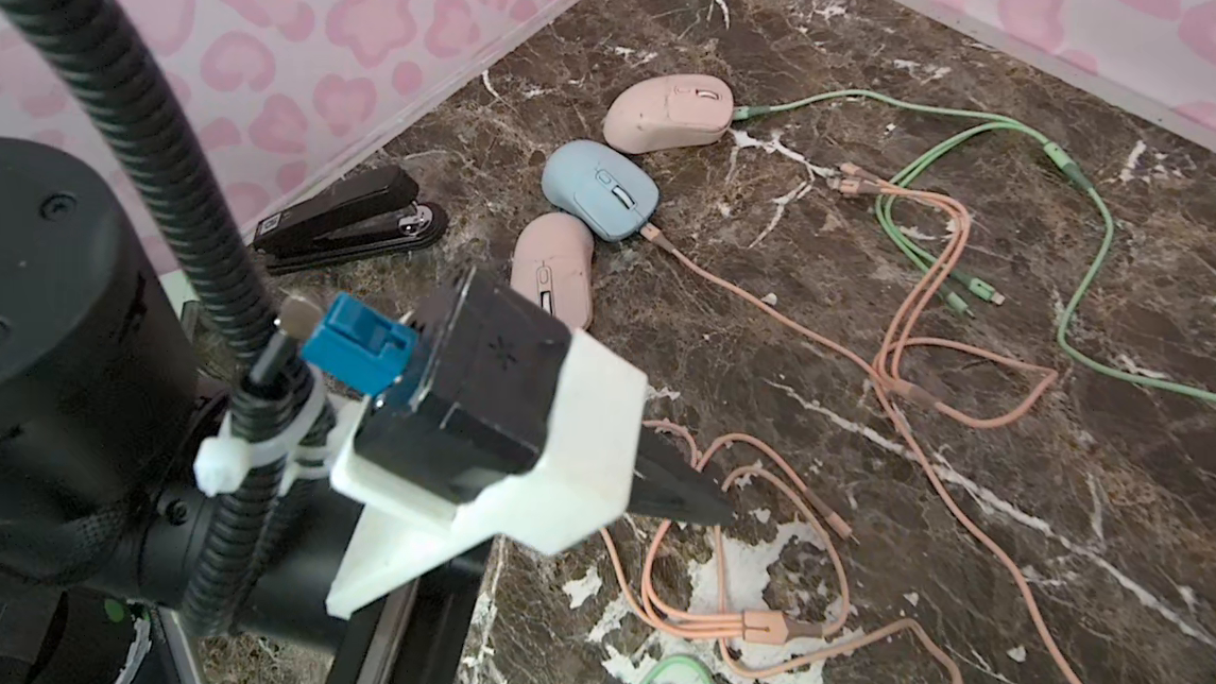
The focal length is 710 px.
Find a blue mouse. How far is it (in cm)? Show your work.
Location: (594, 186)
Edge pixels: (551, 155), (647, 220)
Apparent size = sqrt((647 - 551)^2 + (220 - 155)^2) = 116 px
Actual size: about 9.4 cm
Distance = focal length * actual size / apparent size = 710 * 9.4 / 116 = 57.5 cm
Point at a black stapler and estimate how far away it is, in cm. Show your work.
Location: (367, 217)
Edge pixels: (340, 180), (355, 260)
Apparent size = sqrt((355 - 340)^2 + (260 - 180)^2) = 81 px
Actual size: about 6.7 cm
Distance = focal length * actual size / apparent size = 710 * 6.7 / 81 = 58.7 cm
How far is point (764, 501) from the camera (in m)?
0.427
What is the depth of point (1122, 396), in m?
0.420
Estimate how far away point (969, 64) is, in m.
0.583
